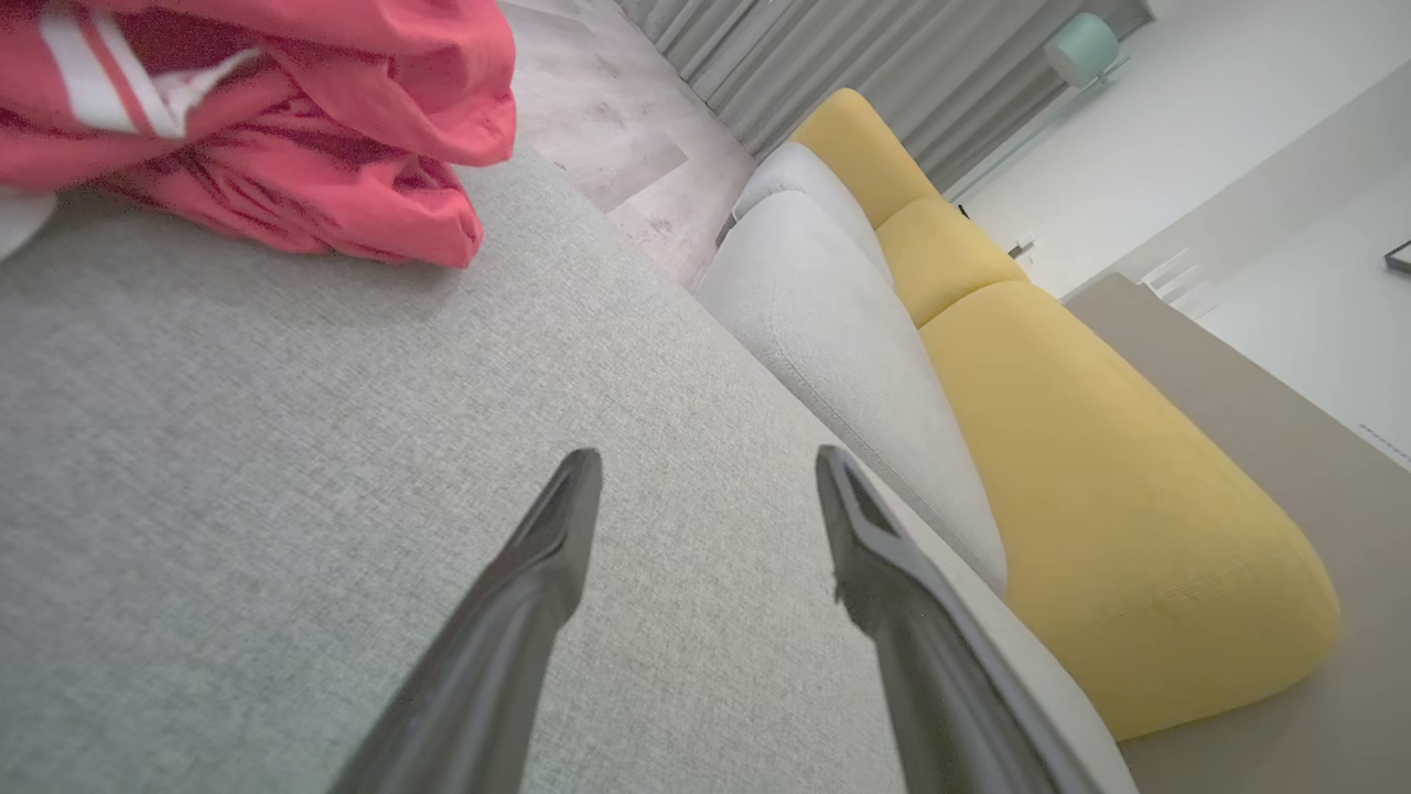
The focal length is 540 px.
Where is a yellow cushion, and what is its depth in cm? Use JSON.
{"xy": [1169, 591], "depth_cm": 68.3}
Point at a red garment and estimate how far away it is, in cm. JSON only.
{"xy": [305, 156], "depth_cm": 15.9}
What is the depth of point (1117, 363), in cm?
105.6
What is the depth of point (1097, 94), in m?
2.684
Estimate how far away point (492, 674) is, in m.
0.063
